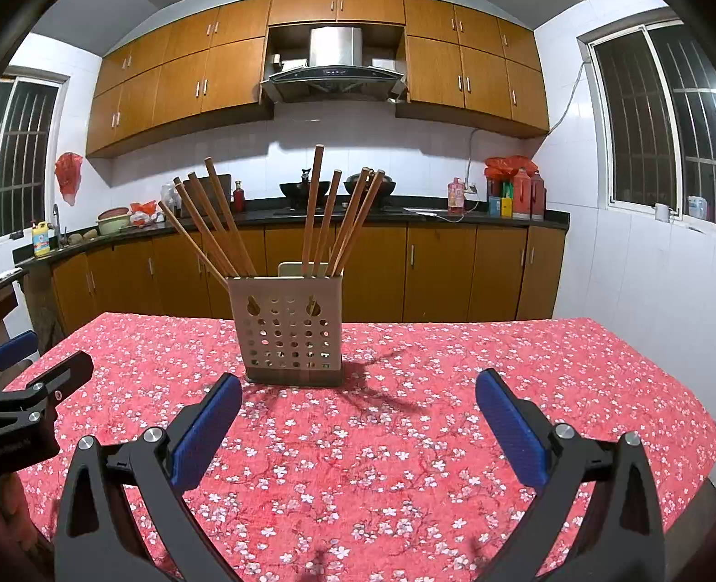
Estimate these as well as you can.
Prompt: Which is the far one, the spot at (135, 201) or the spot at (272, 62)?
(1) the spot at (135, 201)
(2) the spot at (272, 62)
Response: (1)

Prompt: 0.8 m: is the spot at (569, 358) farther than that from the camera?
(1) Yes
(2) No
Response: (2)

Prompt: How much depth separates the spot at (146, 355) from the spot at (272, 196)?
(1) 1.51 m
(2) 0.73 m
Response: (1)

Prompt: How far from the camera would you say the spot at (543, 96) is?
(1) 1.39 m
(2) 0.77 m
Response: (1)

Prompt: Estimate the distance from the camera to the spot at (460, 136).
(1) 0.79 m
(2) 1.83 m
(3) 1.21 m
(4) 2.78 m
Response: (2)

